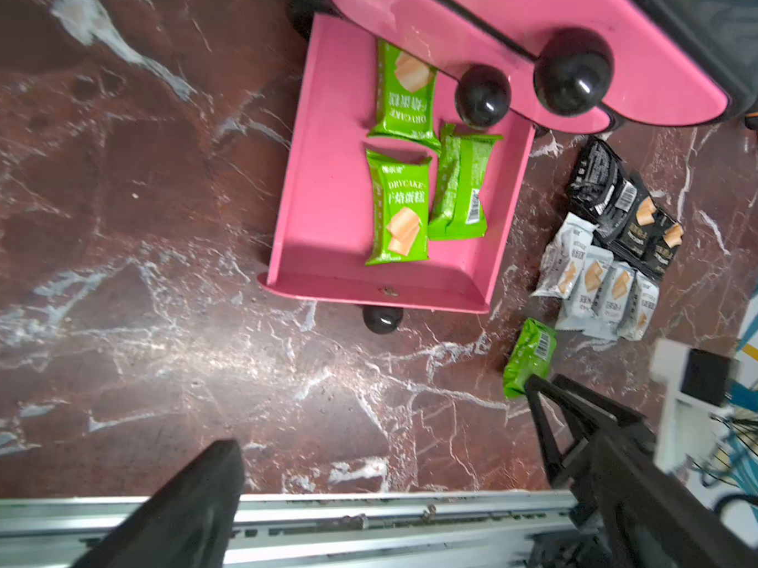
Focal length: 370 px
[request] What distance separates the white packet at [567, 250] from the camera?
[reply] 35.5 centimetres
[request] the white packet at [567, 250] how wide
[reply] 4.0 centimetres
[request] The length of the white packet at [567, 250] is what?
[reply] 7.7 centimetres
